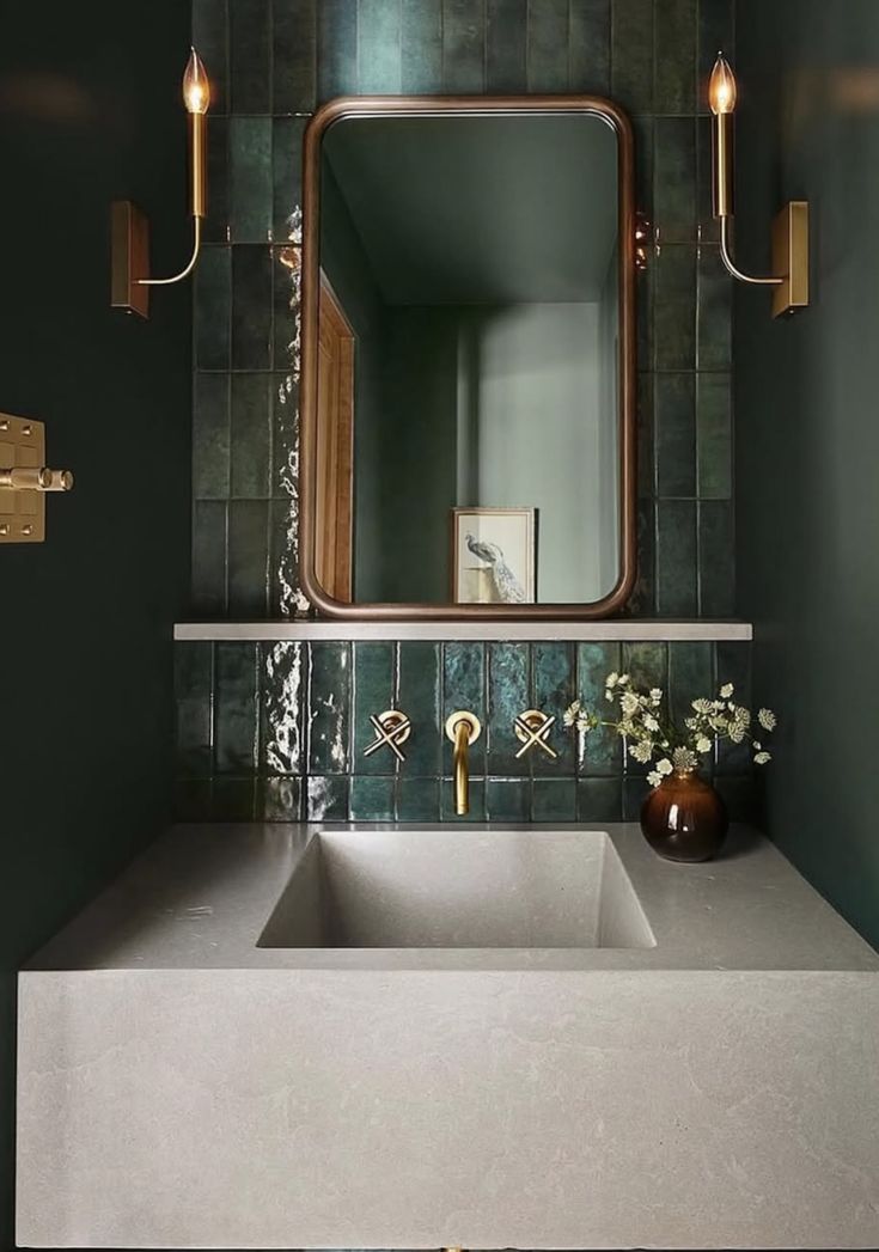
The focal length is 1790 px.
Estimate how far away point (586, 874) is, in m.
2.629
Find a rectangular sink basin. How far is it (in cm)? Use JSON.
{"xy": [458, 895], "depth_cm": 262.1}
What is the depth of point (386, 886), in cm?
262.6
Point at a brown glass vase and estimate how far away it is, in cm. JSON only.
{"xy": [684, 819], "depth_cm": 245.7}
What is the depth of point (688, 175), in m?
2.764
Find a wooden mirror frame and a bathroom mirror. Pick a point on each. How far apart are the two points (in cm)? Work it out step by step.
Wooden mirror frame: pixel (311, 350), depth: about 275.5 cm
Bathroom mirror: pixel (470, 360), depth: about 271.5 cm
Gap in the image plane: about 24.5 cm
Depth gap = 275.5 - 271.5 = 4.0 cm
Distance = sqrt(gap in the image plane^2 + depth gap^2) = sqrt(24.5^2 + 4.0^2) = 24.8 cm
